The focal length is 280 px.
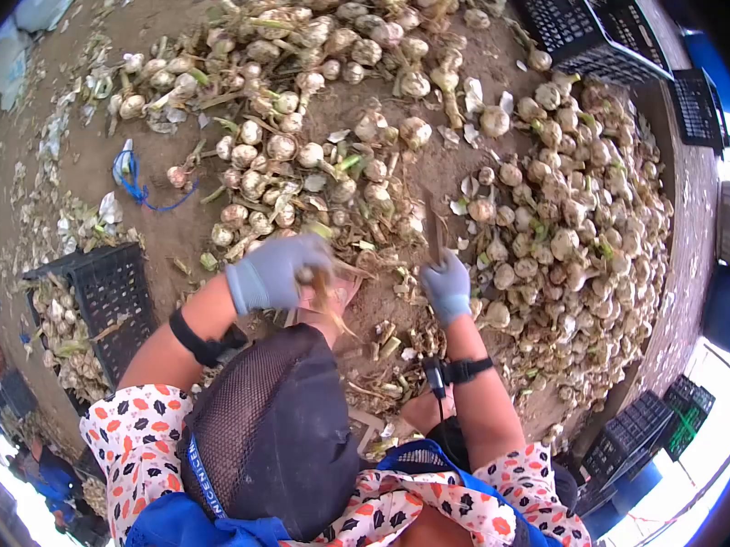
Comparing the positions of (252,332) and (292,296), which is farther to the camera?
(252,332)

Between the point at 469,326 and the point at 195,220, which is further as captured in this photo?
the point at 195,220

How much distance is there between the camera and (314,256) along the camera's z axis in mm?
333

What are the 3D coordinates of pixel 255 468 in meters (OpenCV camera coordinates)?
(-0.057, 0.104, 0.115)

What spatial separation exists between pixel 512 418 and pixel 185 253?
26.58 inches

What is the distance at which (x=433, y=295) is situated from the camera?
42.4cm

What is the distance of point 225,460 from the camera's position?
4.50 inches

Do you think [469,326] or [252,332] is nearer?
[469,326]

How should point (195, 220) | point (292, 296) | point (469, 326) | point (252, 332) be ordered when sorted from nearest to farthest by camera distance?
point (292, 296), point (469, 326), point (195, 220), point (252, 332)

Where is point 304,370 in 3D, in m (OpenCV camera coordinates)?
(-0.051, 0.082, 0.224)

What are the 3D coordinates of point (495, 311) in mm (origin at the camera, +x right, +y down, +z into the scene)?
(289, 82, 568)

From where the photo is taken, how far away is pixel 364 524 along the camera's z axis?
115mm

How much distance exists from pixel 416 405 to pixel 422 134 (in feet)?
1.869

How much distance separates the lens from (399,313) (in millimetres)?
589

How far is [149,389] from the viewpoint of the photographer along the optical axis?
176 millimetres

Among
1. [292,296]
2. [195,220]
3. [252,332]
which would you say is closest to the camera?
[292,296]

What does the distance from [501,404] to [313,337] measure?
27.9cm

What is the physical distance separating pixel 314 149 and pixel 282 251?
22.5 cm

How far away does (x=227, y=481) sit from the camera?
10.7cm

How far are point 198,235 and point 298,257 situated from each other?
0.336 m

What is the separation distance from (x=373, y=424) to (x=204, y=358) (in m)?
0.521

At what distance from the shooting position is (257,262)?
1.021 ft

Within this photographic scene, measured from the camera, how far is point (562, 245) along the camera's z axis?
1.440ft
